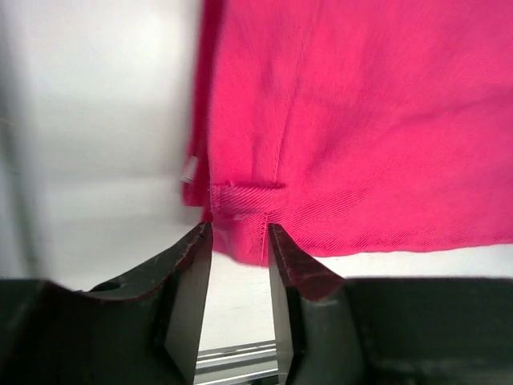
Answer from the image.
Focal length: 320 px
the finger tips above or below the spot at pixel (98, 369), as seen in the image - Above.
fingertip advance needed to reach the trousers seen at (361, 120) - 57 mm.
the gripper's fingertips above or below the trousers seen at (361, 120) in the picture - Below.
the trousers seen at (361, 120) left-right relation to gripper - Right.
